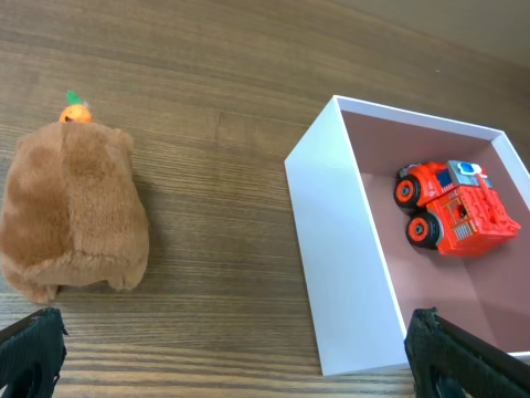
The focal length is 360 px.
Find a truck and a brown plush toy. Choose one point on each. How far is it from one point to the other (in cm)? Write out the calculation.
Truck: at (460, 222), depth: about 30.2 cm
Brown plush toy: at (73, 231), depth: about 17.7 cm
Offset across the image: about 27.2 cm
Depth offset = 30.2 - 17.7 = 12.5 cm
Total distance = sqrt(offset across the image^2 + depth offset^2) = sqrt(27.2^2 + 12.5^2) = 29.9 cm
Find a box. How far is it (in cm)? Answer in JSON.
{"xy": [512, 293], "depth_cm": 30.5}
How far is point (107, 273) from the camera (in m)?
0.199
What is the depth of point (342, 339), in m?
0.234
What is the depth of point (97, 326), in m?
0.226
